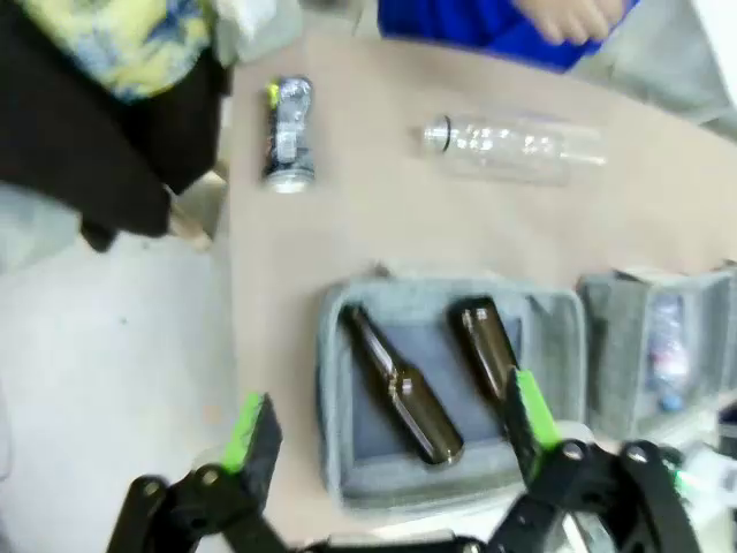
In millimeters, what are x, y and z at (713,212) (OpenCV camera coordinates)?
(696, -143, 625)

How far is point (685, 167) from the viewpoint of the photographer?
0.605m

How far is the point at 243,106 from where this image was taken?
0.416 meters

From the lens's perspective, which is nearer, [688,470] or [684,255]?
[684,255]

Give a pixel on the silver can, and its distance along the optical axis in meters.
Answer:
(287, 133), 0.383 meters

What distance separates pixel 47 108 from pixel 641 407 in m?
0.807

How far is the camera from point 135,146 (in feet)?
1.368

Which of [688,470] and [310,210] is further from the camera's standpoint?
[688,470]

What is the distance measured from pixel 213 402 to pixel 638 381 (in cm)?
114.7

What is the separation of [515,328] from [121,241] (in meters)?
1.190

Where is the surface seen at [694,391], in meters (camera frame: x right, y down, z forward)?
(0.558, 0.184, 0.540)

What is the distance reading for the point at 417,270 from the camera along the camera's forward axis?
457 millimetres

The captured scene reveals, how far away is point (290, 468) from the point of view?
0.411m

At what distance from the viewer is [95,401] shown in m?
1.094

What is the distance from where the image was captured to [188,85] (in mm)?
400

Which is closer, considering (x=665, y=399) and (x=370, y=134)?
(x=370, y=134)

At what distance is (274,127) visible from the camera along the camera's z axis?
1.263ft

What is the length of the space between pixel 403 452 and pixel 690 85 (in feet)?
7.533

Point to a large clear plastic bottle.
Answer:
(513, 145)

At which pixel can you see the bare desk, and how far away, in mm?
[380,230], 449 mm
